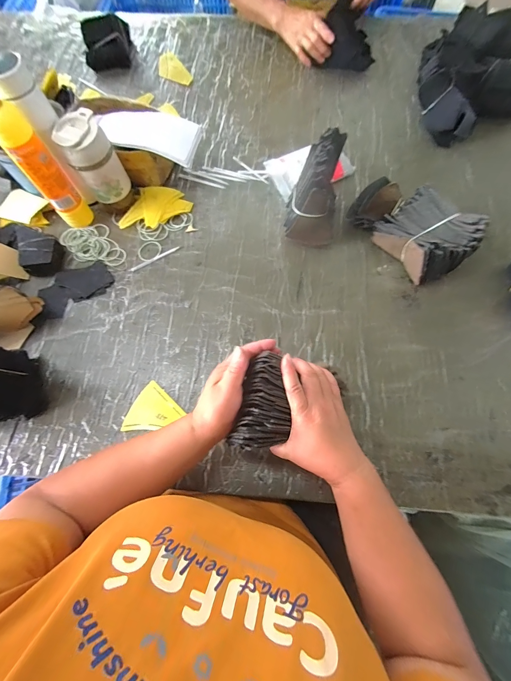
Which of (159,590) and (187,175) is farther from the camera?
(187,175)

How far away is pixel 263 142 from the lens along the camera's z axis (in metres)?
0.66

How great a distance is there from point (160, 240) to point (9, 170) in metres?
0.30

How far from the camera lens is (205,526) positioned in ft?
0.85

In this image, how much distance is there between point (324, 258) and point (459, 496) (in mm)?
435

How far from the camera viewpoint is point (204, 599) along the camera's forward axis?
20.5cm

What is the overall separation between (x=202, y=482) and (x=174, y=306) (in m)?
0.30

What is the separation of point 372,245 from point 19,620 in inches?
24.99

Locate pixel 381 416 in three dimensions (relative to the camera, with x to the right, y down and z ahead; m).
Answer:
(0.198, 0.119, 0.441)

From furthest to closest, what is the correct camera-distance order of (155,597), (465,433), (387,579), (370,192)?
(370,192) > (465,433) > (387,579) > (155,597)

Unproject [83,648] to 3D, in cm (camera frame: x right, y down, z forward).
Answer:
(-9.8, 17.7, 16.1)

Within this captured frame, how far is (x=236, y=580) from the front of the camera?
22.3cm

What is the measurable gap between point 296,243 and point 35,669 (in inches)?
22.86

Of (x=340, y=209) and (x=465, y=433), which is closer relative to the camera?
(x=465, y=433)

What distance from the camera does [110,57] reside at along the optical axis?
72.1 cm

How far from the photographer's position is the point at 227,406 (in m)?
0.33

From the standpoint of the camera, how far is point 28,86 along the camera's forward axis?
1.386 feet

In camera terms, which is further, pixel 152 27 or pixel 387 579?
pixel 152 27

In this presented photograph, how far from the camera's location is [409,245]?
1.565 feet

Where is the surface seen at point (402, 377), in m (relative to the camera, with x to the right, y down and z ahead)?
(0.242, 0.060, 0.464)

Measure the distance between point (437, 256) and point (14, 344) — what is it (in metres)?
0.72

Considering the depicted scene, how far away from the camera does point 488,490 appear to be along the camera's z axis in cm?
40.2

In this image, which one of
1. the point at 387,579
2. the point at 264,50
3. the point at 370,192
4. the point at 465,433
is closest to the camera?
the point at 387,579
